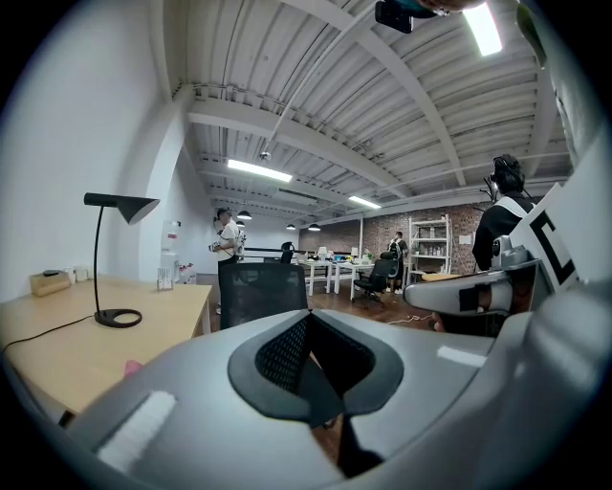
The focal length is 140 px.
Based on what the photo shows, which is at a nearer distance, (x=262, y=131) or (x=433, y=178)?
(x=262, y=131)

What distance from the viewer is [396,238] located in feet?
11.255

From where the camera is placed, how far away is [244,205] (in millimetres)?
5003

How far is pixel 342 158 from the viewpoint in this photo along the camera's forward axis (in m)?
2.274

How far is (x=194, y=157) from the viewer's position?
7.353 feet

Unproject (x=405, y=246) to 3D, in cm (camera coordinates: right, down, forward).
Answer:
(252.6, 13.2, 326.2)

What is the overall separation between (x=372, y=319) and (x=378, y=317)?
0.151 metres

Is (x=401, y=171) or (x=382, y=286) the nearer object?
(x=382, y=286)

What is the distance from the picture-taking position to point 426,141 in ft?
5.712

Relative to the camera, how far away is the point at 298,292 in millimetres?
828

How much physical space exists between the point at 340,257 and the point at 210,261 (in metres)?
4.224

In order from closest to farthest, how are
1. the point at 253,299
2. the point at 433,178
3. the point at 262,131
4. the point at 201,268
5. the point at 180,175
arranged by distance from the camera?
1. the point at 253,299
2. the point at 262,131
3. the point at 180,175
4. the point at 433,178
5. the point at 201,268

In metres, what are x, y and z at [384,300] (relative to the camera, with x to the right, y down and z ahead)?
(1.724, 1.319, 2.831)

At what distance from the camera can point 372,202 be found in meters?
3.794

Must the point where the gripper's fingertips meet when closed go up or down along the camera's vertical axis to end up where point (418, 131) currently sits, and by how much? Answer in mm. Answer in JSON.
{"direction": "up", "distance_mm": 1794}

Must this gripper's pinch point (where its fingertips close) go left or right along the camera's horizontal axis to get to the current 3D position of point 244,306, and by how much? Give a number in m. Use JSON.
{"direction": "left", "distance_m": 0.329}

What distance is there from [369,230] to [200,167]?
5641 mm

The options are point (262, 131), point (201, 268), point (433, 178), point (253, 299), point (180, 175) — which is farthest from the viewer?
point (201, 268)

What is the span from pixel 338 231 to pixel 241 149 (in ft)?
14.490

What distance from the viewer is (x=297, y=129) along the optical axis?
1833 millimetres

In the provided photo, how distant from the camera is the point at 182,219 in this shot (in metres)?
2.431

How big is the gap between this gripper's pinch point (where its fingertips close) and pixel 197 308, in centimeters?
75.8

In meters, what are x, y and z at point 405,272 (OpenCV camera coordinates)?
(2.724, 0.853, 3.474)

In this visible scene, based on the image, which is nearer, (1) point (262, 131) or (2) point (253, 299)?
(2) point (253, 299)

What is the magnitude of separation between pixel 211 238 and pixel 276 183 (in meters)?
3.551

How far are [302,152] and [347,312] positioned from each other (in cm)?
315.1

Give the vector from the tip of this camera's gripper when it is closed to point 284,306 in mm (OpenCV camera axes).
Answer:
(-132, 315, 657)
